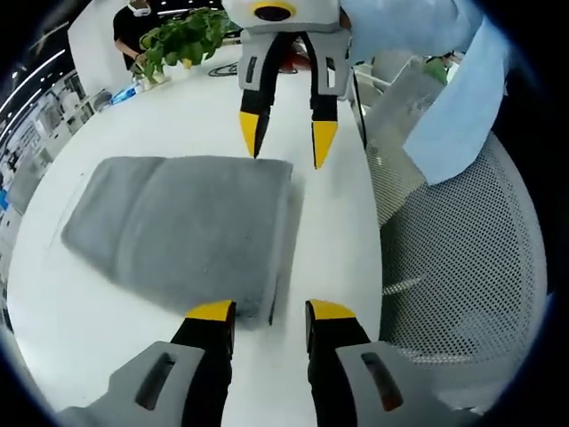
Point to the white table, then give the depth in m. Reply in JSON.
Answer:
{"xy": [134, 124], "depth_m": 0.344}

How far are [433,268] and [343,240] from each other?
0.336 feet

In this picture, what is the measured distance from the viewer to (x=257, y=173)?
7.99 inches

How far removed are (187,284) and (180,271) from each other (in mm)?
13

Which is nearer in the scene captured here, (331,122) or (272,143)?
(331,122)

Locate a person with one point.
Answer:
[134, 27]

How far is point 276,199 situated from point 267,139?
0.434ft

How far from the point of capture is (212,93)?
39.2cm

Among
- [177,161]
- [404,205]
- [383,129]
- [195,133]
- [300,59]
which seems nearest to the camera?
[300,59]

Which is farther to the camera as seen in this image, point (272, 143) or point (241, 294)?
point (272, 143)

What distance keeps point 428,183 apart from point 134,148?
490 mm

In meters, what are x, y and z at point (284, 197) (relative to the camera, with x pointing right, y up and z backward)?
(0.007, 0.020, -0.188)

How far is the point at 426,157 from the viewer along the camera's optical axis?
16.7 cm

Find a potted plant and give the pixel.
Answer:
[182,40]

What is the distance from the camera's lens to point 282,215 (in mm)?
178

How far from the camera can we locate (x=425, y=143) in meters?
0.163

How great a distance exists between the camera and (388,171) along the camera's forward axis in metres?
0.228

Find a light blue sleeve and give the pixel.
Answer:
[453, 99]

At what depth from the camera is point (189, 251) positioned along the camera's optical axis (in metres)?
0.158

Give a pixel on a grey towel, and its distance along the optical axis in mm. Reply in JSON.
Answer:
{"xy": [179, 231], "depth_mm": 168}

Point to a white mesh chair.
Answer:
(462, 258)

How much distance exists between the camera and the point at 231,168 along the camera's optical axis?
0.685 ft

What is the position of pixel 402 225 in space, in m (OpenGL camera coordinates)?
(0.146, -0.009, -0.187)
